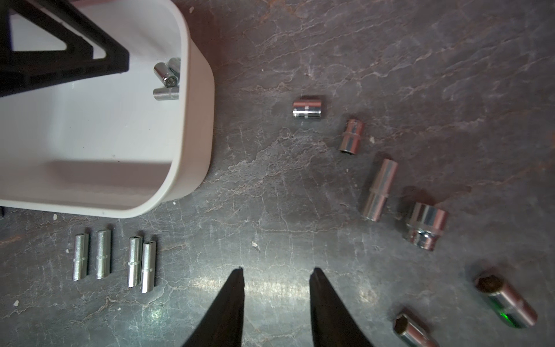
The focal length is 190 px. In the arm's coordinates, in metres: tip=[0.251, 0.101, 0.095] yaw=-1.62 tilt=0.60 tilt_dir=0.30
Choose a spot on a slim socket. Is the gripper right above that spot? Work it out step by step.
Slim socket: at (105, 234)
Going straight down, the gripper lands at: (296, 239)
Offset right in the picture: about -0.209 m
Offset up in the picture: about -0.005 m, after correcting for the viewing angle (in raw pixels, the point is above the landing spot)
Picture right, in the arm's axes = (cos(yaw), sin(yaw)) = (cos(-1.62), sin(-1.62)) = (-0.049, -0.999)
Picture up, in the arm's axes = (-sin(yaw), cos(yaw)) = (0.999, -0.049)
Move = offset right * picture right + offset up * picture up = -0.209 * (-0.049, -0.999) + (-0.005) * (0.999, -0.049) = (0.005, 0.209) m
Target = tip + move = (0.251, 0.101) + (0.005, 0.209) = (0.256, 0.310) m
Length of the move = sqrt(0.005^2 + 0.209^2) = 0.209 m
Lined up (within 0.02 m)? 0.209 >= 0.02, so no
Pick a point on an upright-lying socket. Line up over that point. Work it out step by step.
Upright-lying socket: at (149, 247)
Going straight down, the gripper lands at: (296, 239)
Offset right in the picture: about -0.154 m
Offset up in the picture: about -0.016 m
Picture right, in the arm's axes = (cos(yaw), sin(yaw)) = (cos(-1.62), sin(-1.62)) = (-0.049, -0.999)
Picture up, in the arm's axes = (-sin(yaw), cos(yaw)) = (0.999, -0.049)
Move = offset right * picture right + offset up * picture up = -0.154 * (-0.049, -0.999) + (-0.016) * (0.999, -0.049) = (-0.008, 0.155) m
Target = tip + move = (0.251, 0.101) + (-0.008, 0.155) = (0.243, 0.256) m
Length of the move = sqrt((-0.008)^2 + 0.155^2) = 0.155 m
Lined up already (within 0.02 m)? 0.155 >= 0.02, so no
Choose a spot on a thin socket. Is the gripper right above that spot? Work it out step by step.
Thin socket: at (382, 182)
Going straight down, the gripper lands at: (296, 239)
Offset right in the picture: about 0.071 m
Offset up in the picture: about 0.049 m
Picture right, in the arm's axes = (cos(yaw), sin(yaw)) = (cos(-1.62), sin(-1.62)) = (-0.049, -0.999)
Picture up, in the arm's axes = (-sin(yaw), cos(yaw)) = (0.999, -0.049)
Move = offset right * picture right + offset up * picture up = 0.071 * (-0.049, -0.999) + 0.049 * (0.999, -0.049) = (0.045, -0.073) m
Target = tip + move = (0.251, 0.101) + (0.045, -0.073) = (0.296, 0.028) m
Length of the move = sqrt(0.045^2 + (-0.073)^2) = 0.086 m
Lined up (within 0.02 m)? 0.086 >= 0.02, so no
